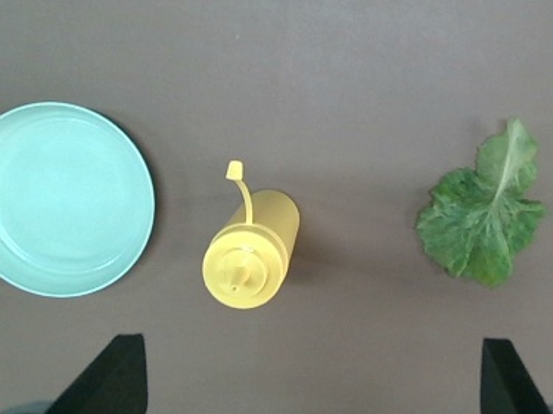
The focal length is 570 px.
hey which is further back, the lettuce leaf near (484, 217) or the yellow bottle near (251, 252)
The lettuce leaf.
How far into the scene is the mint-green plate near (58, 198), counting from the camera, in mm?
583 millimetres.
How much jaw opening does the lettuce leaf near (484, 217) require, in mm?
106 millimetres.
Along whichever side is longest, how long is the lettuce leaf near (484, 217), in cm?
16.1 centimetres.
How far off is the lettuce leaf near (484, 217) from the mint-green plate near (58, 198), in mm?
436 millimetres.
